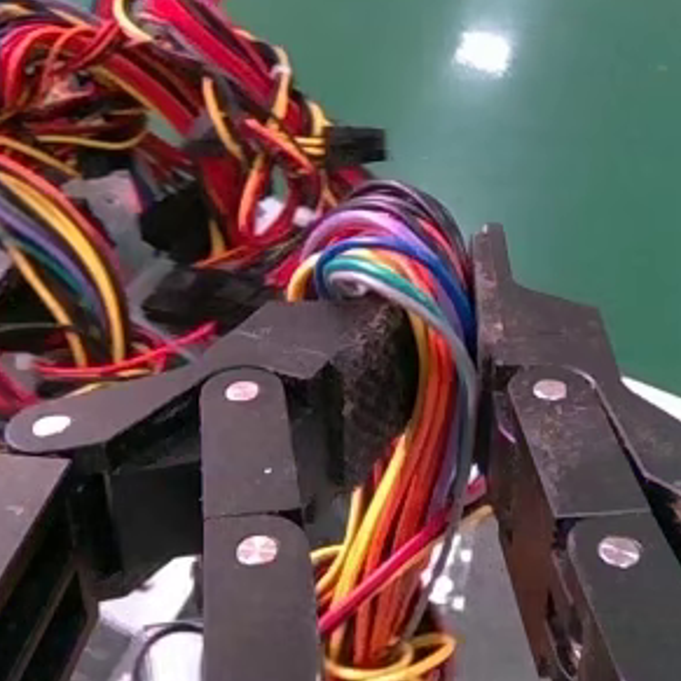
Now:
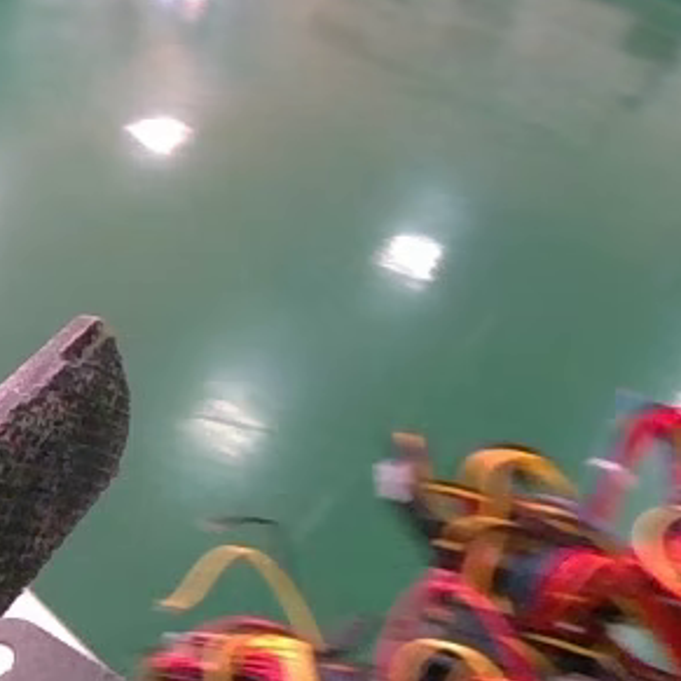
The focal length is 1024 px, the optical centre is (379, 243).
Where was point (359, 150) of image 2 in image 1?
out of view
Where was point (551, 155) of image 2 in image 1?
out of view
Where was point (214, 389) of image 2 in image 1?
out of view
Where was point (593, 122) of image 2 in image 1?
out of view
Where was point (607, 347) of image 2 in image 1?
out of view
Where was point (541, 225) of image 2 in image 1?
out of view
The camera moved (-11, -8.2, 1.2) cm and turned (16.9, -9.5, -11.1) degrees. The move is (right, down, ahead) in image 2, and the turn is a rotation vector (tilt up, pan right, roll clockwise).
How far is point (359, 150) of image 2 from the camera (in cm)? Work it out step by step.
Match in image 1: out of view, so can't triangulate
Depth by eye ≈ 256.8 cm
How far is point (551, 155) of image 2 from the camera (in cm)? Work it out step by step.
Match in image 1: out of view, so can't triangulate
Depth by eye ≈ 280.8 cm
